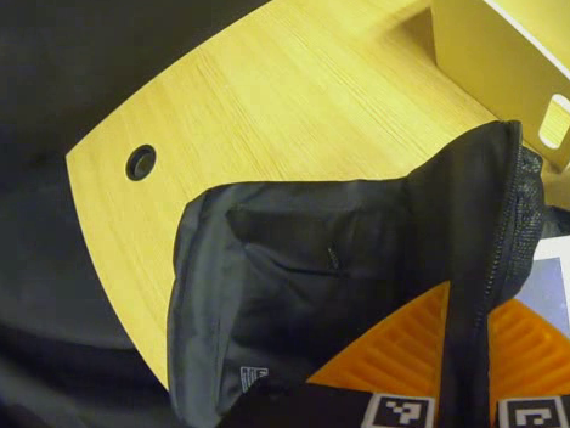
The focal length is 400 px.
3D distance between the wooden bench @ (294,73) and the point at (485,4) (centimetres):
29
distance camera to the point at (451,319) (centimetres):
11
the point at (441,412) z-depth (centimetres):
7
